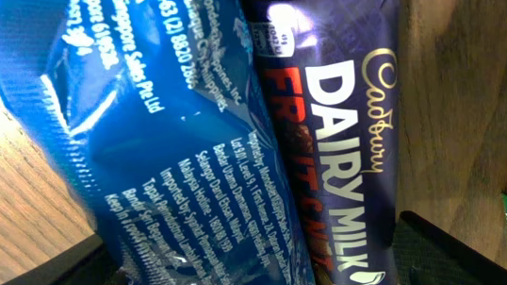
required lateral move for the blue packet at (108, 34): Left.
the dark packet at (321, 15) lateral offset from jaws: 0.4in to the right.
